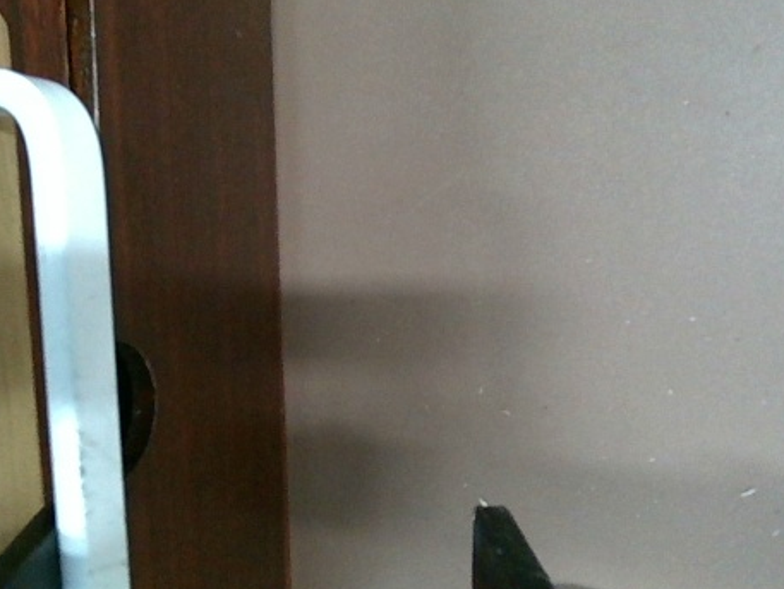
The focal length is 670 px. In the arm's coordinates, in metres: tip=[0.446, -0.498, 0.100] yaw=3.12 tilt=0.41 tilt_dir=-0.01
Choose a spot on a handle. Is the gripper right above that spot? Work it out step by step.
Handle: pixel (52, 119)
Going straight down, the gripper lands at: (405, 419)
Error right in the image: about -0.020 m
Error up in the image: about 0.098 m
Image right, in the arm's axes = (cos(yaw), sin(yaw)) = (cos(3.12), sin(3.12)) = (-1.000, 0.022)
Image up, in the arm's axes = (-sin(yaw), cos(yaw)) = (-0.022, -1.000)
Move = error right * image right + error up * image up = -0.020 * (-1.000, 0.022) + 0.098 * (-0.022, -1.000) = (0.018, -0.098) m
New position = tip + move = (0.446, -0.498) + (0.018, -0.098) = (0.464, -0.596) m
Distance to move = sqrt(0.018^2 + (-0.098)^2) = 0.100 m
Lined up (within 0.02 m)? 0.100 >= 0.02, so no
